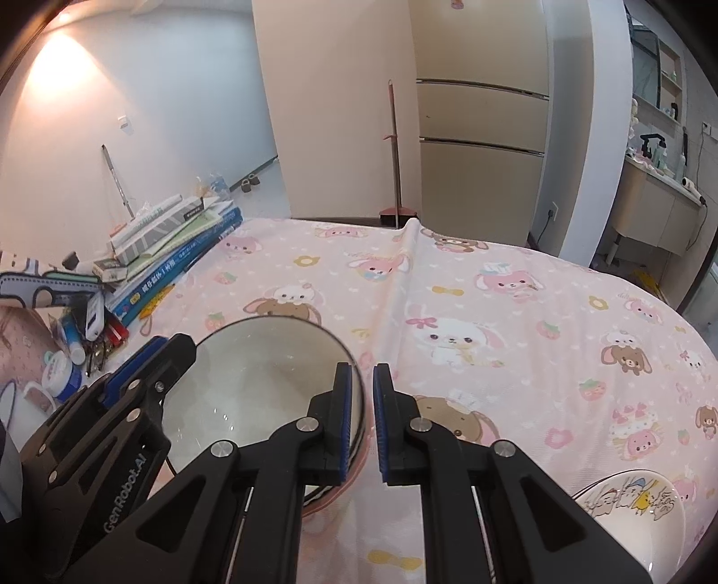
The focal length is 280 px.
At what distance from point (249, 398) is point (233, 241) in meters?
0.33

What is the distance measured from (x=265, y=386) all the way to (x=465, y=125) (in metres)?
1.09

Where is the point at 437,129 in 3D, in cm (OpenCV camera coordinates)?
(30.4, -64.8, 87.5)

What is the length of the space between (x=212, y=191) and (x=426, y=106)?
234.6 centimetres

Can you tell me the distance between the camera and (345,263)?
34.5cm

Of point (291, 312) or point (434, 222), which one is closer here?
point (291, 312)

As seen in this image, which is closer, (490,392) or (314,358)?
(314,358)

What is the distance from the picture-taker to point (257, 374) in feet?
0.46

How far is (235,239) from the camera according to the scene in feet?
1.32

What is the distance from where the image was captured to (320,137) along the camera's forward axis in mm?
1436

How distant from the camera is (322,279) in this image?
1.067 ft

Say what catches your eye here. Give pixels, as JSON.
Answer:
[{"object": "white plate", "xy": [637, 512]}]

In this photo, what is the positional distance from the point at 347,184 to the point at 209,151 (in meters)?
1.80

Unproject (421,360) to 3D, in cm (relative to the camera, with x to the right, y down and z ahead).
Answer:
(5.6, 5.2, 23.2)

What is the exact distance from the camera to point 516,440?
16.6cm

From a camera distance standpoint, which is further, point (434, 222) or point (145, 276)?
point (434, 222)

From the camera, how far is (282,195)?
2445 millimetres

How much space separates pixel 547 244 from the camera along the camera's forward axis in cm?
129.1
